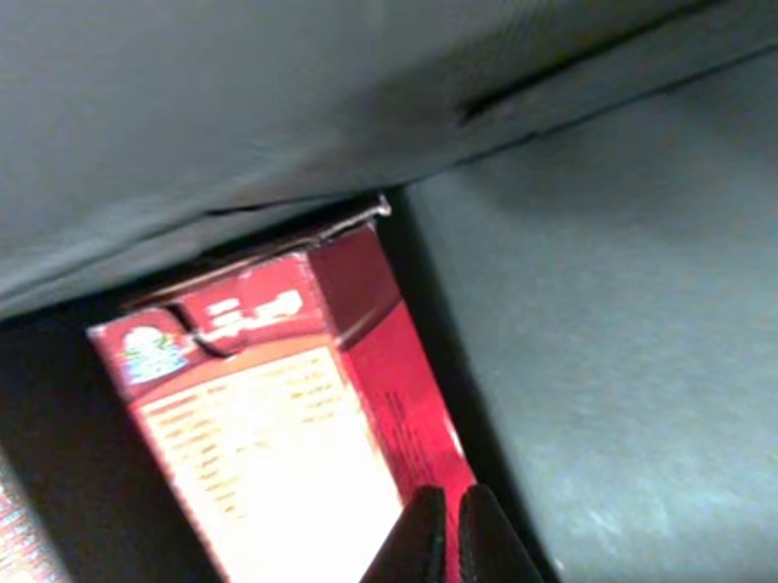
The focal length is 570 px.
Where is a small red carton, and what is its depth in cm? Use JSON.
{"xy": [272, 373], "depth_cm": 12.6}
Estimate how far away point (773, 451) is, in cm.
14.3
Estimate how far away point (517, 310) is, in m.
0.151
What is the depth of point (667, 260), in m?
0.136
